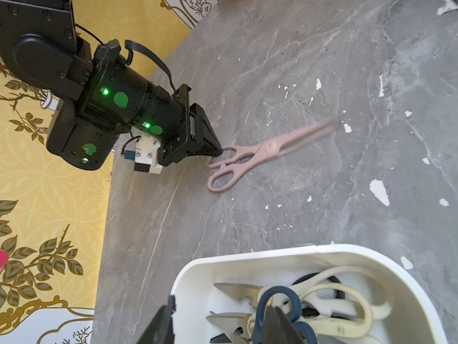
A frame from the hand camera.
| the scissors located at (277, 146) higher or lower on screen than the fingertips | Higher. |
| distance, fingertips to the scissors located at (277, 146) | 0.264 metres. |
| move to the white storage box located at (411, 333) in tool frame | Right: 0.149 metres, down: 0.087 metres, forward: 0.049 metres. |
